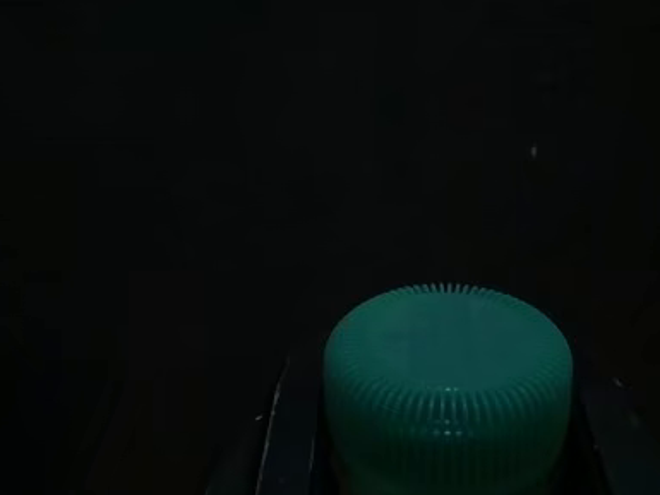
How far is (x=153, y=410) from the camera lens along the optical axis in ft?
2.028

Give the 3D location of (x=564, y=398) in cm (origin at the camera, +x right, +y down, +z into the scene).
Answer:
(2.5, 1.6, 7.2)

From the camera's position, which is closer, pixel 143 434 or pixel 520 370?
pixel 520 370

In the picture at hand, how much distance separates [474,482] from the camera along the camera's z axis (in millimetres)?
70

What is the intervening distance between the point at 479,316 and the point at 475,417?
0.015 m

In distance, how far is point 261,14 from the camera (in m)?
0.866

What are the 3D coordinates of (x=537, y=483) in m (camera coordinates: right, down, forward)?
(0.022, 0.025, 0.073)

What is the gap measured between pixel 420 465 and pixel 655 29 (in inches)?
37.53

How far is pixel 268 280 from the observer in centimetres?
67.5

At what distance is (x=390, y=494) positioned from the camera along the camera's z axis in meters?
0.073

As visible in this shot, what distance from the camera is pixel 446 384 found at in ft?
0.224

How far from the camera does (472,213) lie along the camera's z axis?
28.37 inches

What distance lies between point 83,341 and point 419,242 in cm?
33.4

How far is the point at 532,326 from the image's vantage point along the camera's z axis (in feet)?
0.256

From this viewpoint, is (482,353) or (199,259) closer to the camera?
(482,353)

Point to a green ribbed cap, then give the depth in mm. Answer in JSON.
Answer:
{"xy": [448, 393], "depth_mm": 67}

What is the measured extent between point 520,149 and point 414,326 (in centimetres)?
73.2
